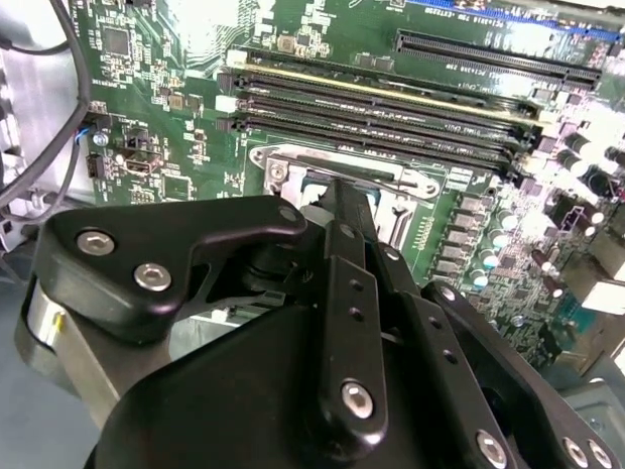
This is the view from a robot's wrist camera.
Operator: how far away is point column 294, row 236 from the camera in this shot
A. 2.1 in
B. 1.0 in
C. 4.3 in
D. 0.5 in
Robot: C. 4.3 in
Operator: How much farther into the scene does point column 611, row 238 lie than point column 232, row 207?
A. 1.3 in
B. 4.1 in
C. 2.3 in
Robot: B. 4.1 in
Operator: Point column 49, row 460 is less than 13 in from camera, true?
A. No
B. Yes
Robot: B. Yes
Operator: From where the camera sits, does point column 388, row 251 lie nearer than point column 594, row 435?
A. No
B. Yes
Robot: A. No
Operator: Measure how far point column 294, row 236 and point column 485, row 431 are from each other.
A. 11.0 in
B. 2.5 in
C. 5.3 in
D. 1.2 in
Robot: B. 2.5 in
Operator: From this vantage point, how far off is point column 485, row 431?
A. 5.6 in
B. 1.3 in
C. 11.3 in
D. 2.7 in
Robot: D. 2.7 in
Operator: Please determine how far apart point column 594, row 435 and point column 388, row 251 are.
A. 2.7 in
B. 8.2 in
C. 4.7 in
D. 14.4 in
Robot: A. 2.7 in
